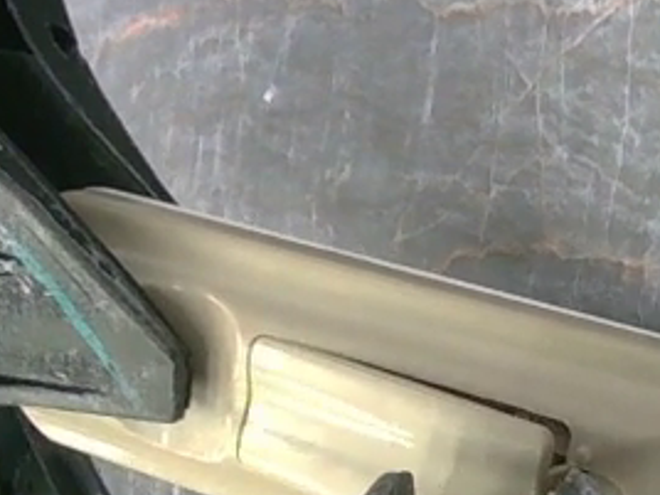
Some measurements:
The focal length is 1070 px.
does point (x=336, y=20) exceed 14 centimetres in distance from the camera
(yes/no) Yes.
